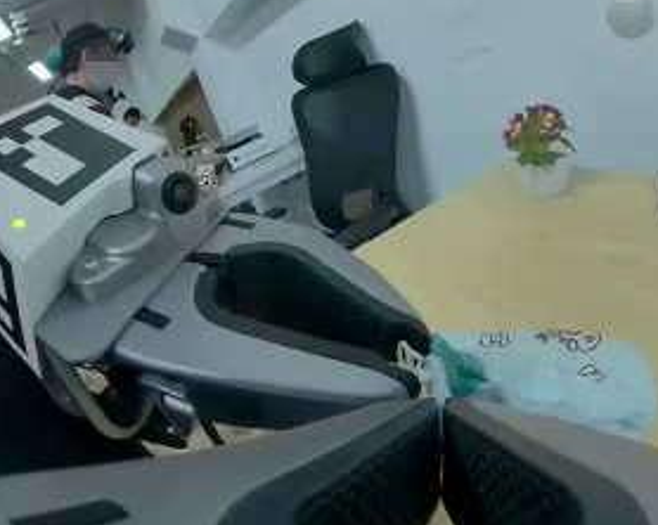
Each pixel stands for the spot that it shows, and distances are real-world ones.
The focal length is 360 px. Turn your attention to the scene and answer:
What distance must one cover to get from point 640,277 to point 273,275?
1.249 feet

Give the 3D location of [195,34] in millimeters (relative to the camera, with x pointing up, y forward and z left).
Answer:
(1265, 1875, 842)

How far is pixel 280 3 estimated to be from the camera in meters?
1.359

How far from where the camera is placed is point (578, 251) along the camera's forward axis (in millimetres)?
374

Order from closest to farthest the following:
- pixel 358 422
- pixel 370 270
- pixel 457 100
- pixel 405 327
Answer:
1. pixel 358 422
2. pixel 405 327
3. pixel 370 270
4. pixel 457 100

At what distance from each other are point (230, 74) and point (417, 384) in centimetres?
232.5

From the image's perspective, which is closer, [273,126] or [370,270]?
[370,270]

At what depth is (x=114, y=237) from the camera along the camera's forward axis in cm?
13.8

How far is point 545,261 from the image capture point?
15.30 inches

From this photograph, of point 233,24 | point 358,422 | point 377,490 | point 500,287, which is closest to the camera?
point 377,490

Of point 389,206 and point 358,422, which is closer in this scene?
point 358,422

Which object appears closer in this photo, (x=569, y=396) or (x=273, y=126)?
(x=569, y=396)

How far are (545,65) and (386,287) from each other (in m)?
0.786

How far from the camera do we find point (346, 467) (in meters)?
0.071

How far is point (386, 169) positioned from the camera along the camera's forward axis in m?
1.113

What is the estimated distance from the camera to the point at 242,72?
2039 millimetres

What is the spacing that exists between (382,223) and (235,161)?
2.972 feet

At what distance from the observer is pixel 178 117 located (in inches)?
136.57

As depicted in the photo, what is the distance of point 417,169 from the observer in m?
1.228

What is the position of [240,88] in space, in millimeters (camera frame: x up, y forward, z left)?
(1025, 2081, 579)

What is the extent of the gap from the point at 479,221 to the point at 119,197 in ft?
1.652

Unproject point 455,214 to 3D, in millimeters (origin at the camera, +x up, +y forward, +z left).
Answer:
(82, 574, -211)

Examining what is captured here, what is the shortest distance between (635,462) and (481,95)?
0.969 meters
